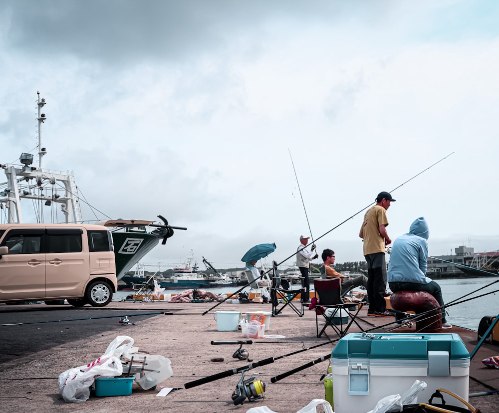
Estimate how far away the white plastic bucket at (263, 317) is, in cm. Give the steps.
Edge pixels: (245, 318), (270, 318)
True size ~ 31.1 cm
Size in pixels = 270 - 245 = 25 px
Focal length ~ 520 px
Depth = focal length * true size / size in pixels = 520 * 31.1 / 25 = 646.9 cm
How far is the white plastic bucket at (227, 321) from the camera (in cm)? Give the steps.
Edge pixels: (213, 316), (240, 316)
True size ~ 36.2 cm
Size in pixels = 240 - 213 = 27 px
Depth = focal length * true size / size in pixels = 520 * 36.2 / 27 = 697.2 cm
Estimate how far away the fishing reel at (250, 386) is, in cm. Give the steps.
Edge pixels: (251, 375), (238, 405)
True size ~ 18.4 cm
Size in pixels = sqrt((251 - 238)**2 + (405 - 375)**2) = 33 px
Depth = focal length * true size / size in pixels = 520 * 18.4 / 33 = 289.9 cm
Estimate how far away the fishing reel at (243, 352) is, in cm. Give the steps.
Edge pixels: (233, 358), (251, 358)
True size ~ 15.2 cm
Size in pixels = 251 - 233 = 18 px
Depth = focal length * true size / size in pixels = 520 * 15.2 / 18 = 439.1 cm
